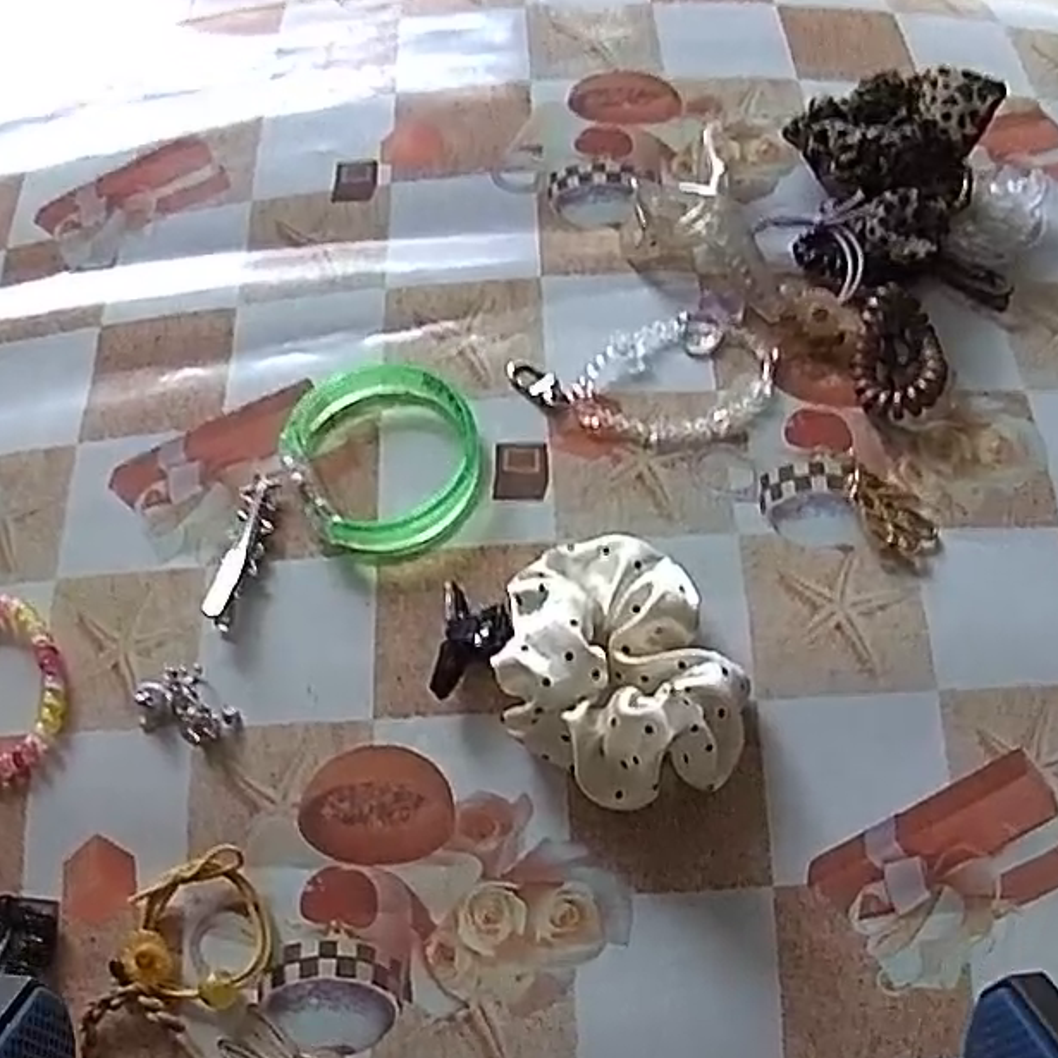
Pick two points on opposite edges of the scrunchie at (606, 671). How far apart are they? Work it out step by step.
Actual size ≈ 6.8 cm
Opposite edges: (517, 736), (695, 633)
Size in pixels = √((695 − 517)² + (736 − 633)²) = 206 px
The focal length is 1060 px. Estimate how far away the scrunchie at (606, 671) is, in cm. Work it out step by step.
Distance from the camera = focal length × actual size / size in pixels = 1060 × 6.8 / 206 = 35.0 cm
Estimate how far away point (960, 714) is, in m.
0.350
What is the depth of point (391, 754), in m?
0.360
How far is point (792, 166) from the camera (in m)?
0.432
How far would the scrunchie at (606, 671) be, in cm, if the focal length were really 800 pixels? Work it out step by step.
Distance from the camera = focal length × actual size / size in pixels = 800 × 6.8 / 206 = 26.4 cm
